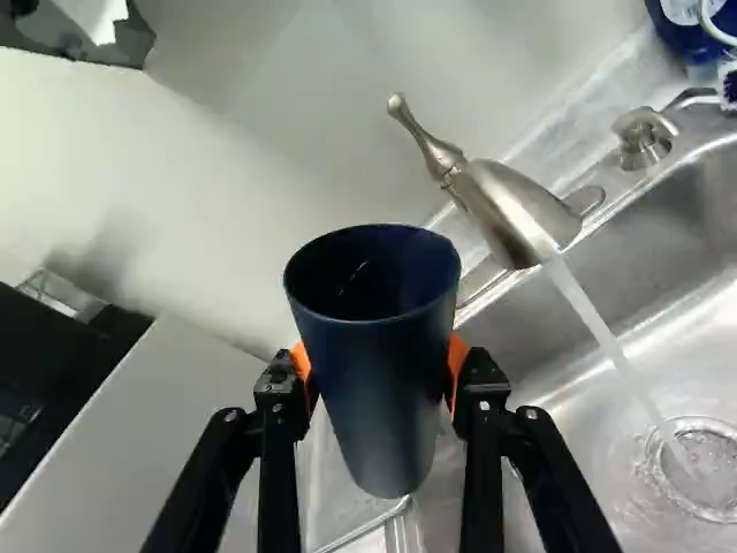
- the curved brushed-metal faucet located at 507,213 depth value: 17cm
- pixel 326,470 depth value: 44cm
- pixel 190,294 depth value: 53cm
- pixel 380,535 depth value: 31cm
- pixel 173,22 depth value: 33cm
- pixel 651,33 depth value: 35cm
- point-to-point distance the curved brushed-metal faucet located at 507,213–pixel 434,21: 34cm
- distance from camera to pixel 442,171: 34cm
